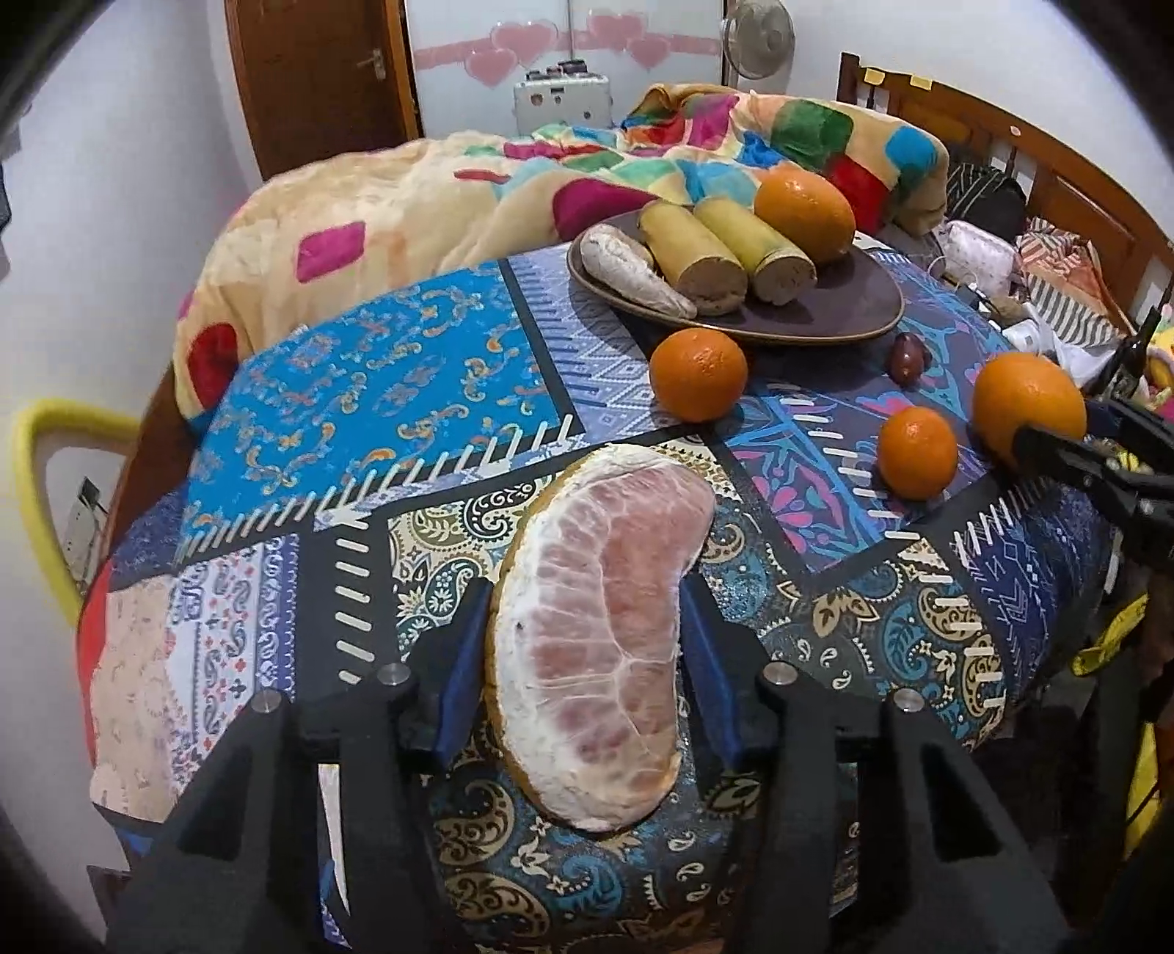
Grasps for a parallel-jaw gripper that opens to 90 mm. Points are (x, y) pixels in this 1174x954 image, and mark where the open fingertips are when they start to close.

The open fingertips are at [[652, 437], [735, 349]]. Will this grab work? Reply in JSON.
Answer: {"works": false, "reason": "blocked"}

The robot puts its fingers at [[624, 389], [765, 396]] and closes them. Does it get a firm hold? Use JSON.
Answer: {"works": true}

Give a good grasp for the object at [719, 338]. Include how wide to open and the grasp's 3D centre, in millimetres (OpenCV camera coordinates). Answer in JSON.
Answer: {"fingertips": [[597, 397], [788, 392]], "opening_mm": 77, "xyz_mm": [42, -31, 169]}

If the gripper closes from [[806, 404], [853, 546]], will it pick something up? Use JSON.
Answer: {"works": false, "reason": "misses"}

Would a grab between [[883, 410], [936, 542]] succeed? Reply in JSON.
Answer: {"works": true}

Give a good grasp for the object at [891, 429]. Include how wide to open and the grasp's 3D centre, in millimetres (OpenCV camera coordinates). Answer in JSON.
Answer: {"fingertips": [[851, 429], [963, 513]], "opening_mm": 56, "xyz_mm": [118, -1, 137]}

